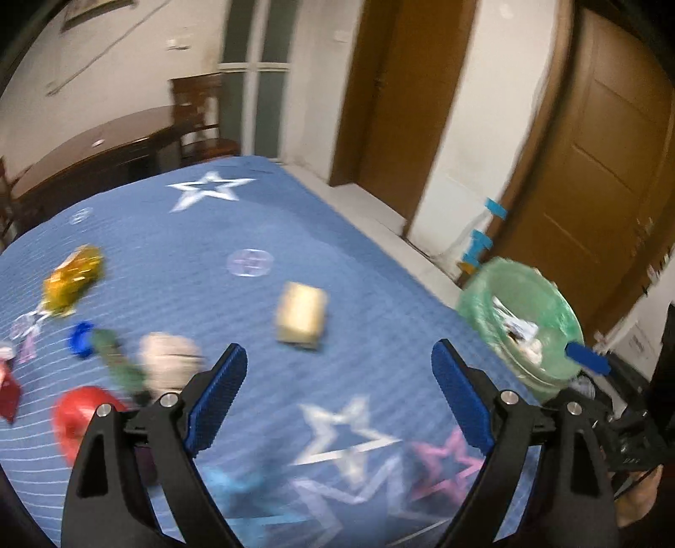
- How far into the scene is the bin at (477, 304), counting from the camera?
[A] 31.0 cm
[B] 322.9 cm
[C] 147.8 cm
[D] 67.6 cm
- A
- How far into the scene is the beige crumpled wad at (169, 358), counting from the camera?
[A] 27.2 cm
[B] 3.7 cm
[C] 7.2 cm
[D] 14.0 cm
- D
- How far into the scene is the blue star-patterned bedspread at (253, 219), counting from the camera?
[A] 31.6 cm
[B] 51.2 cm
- A
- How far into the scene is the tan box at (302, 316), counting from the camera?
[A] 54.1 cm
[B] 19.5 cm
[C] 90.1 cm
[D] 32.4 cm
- B
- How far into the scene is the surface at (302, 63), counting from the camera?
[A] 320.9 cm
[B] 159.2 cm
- B
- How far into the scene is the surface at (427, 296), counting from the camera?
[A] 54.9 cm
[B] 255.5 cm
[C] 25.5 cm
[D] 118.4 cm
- C
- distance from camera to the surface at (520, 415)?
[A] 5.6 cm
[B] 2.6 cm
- A
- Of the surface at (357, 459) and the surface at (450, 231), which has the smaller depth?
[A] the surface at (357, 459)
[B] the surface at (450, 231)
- A
